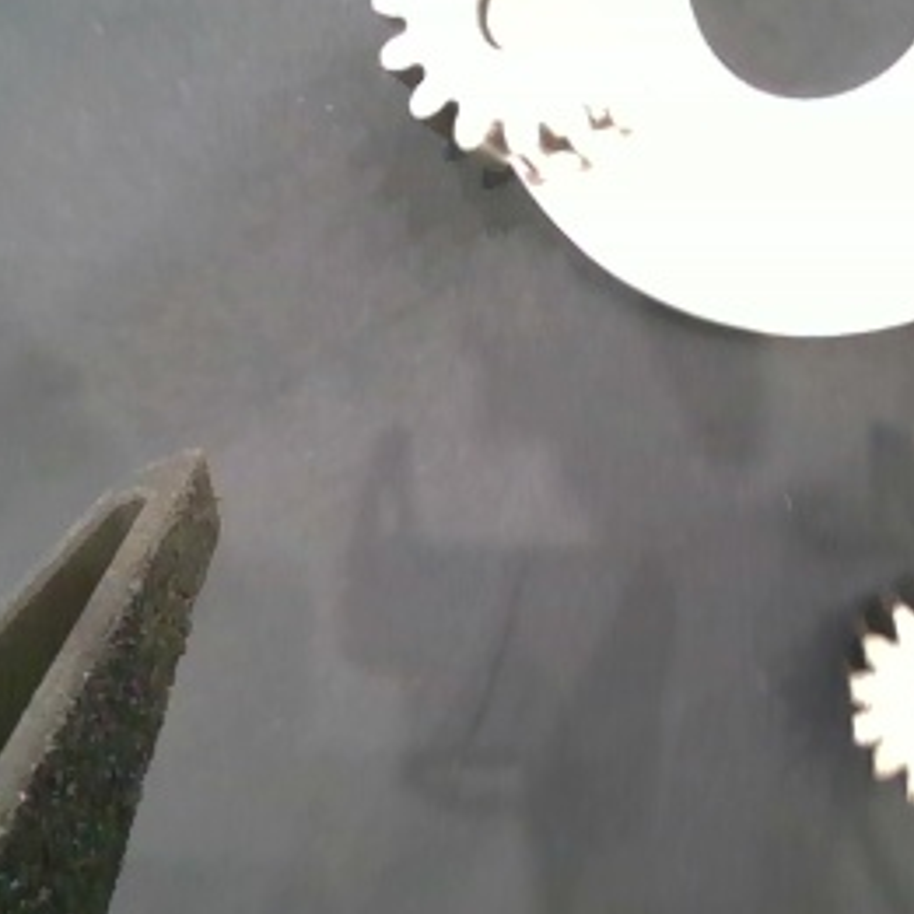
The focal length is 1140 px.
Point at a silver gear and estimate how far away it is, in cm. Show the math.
Location: (520, 92)
Endpoints: (386, 43), (597, 43)
Span in pixels = 597 - 386 = 211 px
Physical span: about 4.0 cm
Distance from the camera = focal length * physical span / span in pixels = 1140 * 4.0 / 211 = 21.6 cm
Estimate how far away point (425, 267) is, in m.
0.24
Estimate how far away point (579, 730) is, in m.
0.25
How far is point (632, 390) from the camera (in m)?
0.24
